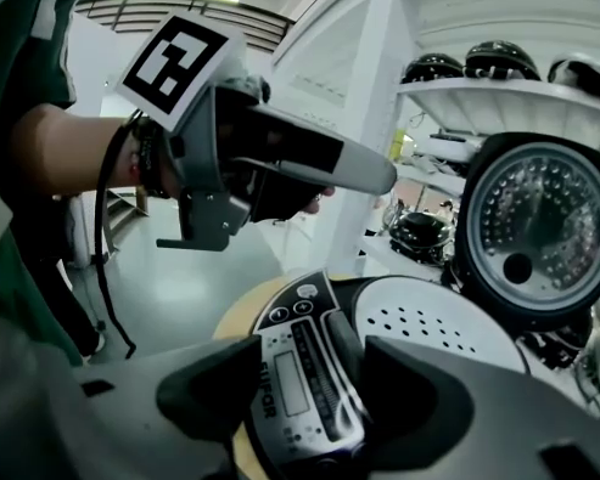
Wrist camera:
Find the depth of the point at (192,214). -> approx. 12.2 cm
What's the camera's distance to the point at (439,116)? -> approx. 78.2 cm
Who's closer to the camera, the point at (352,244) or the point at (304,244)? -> the point at (352,244)
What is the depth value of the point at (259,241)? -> approx. 260.6 cm
